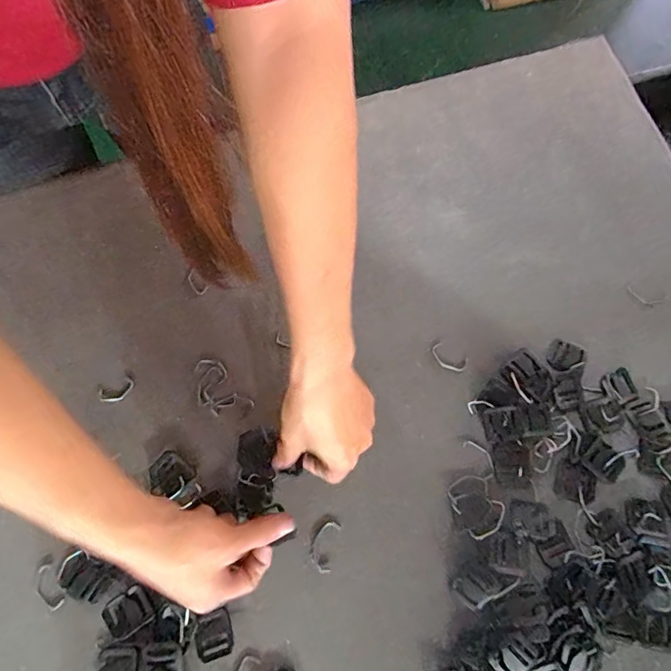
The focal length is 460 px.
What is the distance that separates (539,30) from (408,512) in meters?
1.51

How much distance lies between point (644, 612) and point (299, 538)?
294 mm

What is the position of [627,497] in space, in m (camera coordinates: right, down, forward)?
(0.260, 0.144, 0.410)

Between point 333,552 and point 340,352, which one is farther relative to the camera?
point 333,552

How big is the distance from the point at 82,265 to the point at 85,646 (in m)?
0.33

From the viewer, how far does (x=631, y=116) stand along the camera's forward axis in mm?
530

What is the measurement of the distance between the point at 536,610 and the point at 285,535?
214 mm

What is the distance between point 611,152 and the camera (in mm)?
520

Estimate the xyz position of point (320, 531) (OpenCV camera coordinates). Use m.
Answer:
(-0.013, 0.169, 0.399)

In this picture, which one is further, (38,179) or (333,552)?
(38,179)

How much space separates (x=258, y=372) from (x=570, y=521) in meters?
0.31

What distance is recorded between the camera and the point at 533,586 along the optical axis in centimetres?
37.9

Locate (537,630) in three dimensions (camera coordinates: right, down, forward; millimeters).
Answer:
(162, 236, 370)

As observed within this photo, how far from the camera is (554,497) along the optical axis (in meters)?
0.41

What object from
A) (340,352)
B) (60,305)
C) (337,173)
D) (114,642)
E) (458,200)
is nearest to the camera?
(337,173)

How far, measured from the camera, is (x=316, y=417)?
1.082ft

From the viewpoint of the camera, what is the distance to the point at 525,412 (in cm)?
42.5

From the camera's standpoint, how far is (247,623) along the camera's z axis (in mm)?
377

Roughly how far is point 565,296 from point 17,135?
0.54m

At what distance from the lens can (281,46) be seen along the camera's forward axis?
9.50 inches

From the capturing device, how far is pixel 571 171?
1.692 ft

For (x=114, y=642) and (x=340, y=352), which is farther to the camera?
(x=114, y=642)

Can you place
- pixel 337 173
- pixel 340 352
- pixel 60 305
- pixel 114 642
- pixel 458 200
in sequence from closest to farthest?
pixel 337 173 → pixel 340 352 → pixel 114 642 → pixel 60 305 → pixel 458 200
